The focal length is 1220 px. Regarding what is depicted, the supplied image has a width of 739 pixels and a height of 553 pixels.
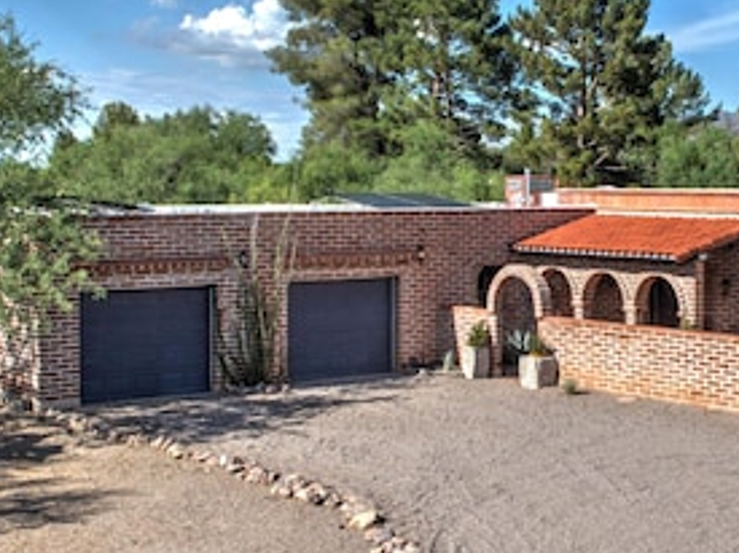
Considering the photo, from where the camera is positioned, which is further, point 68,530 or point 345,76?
point 345,76

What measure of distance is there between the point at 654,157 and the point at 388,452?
33.0 m

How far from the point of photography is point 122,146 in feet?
153

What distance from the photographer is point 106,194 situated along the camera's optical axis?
2059cm

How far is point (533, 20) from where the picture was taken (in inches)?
1909

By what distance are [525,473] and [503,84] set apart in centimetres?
3864

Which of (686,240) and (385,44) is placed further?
(385,44)

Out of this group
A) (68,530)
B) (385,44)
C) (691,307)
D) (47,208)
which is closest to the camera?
(68,530)

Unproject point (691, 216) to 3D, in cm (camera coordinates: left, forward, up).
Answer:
(-608, 2243, 113)

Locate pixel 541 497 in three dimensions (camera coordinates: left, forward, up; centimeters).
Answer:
(-180, 1274, -232)

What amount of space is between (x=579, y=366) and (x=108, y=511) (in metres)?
8.92

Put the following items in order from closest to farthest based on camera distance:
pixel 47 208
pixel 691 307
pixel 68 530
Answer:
pixel 68 530
pixel 47 208
pixel 691 307

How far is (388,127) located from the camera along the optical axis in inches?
2014

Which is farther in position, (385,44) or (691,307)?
(385,44)

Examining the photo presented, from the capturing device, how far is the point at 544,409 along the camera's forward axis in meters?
17.6

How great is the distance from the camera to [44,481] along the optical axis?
14.0m

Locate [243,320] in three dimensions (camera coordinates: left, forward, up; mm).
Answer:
(1993, 20310, -703)

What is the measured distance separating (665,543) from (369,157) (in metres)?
42.8

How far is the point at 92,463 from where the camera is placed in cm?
1495

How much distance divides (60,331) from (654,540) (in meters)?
10.5

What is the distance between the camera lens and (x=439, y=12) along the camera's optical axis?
164 feet

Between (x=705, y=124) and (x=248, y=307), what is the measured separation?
109ft

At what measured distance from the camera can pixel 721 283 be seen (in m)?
21.0
